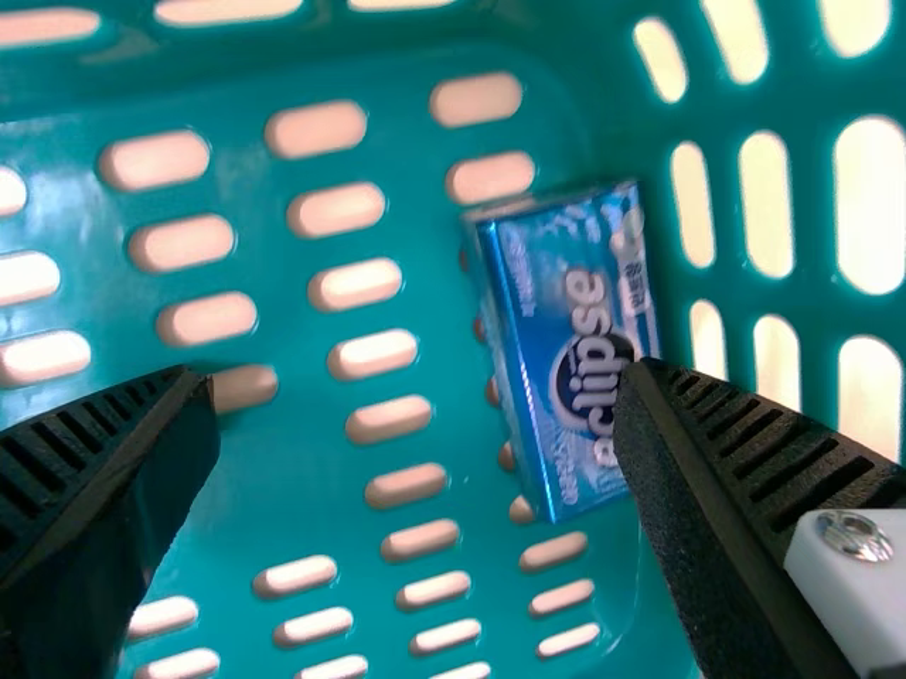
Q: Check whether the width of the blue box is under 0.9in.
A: No.
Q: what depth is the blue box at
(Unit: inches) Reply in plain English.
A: The blue box appears at a camera distance of 5.0in.
